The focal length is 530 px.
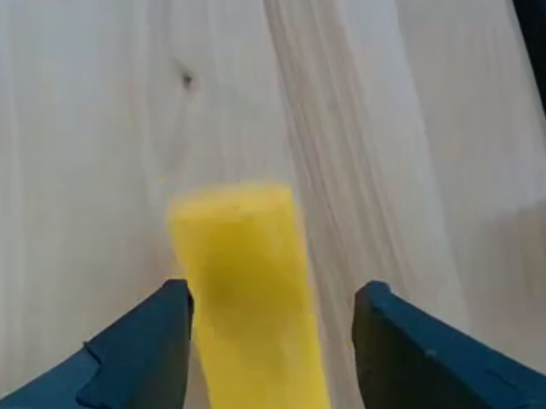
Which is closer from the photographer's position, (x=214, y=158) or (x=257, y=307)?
(x=257, y=307)

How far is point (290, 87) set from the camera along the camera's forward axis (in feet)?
0.60

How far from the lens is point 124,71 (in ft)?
0.55

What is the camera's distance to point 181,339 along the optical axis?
3.71 inches

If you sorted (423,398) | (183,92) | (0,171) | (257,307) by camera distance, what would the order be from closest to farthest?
1. (423,398)
2. (257,307)
3. (0,171)
4. (183,92)

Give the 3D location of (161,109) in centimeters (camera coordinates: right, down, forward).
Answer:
(-3.6, -3.1, 16.9)

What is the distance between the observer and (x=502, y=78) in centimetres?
20.9

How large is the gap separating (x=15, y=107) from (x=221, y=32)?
7.2 centimetres

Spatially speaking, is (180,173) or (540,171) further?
(540,171)

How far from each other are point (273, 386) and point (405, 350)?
6.1 centimetres

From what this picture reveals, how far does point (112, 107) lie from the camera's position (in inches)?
6.48

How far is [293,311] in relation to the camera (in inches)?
5.16

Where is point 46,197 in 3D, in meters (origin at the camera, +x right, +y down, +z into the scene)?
(-0.067, -0.002, 0.152)

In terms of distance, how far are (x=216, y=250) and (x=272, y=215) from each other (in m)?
0.02

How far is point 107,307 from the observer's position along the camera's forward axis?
14.8cm

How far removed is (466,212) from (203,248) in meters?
0.10

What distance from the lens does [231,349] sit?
0.430 ft

